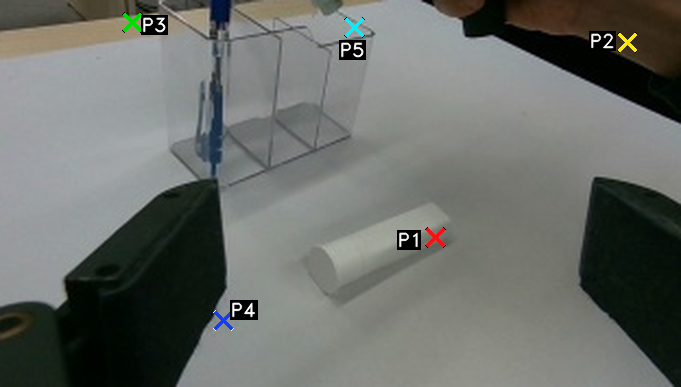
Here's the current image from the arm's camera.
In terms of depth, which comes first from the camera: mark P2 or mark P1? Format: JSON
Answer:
{"answer": "mark P2"}
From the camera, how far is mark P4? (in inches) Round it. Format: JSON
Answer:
{"answer_in": 9}
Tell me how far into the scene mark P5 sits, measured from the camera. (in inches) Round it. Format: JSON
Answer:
{"answer_in": 13}
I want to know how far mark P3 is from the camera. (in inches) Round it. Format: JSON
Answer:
{"answer_in": 20}
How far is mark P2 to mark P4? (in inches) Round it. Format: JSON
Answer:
{"answer_in": 10}
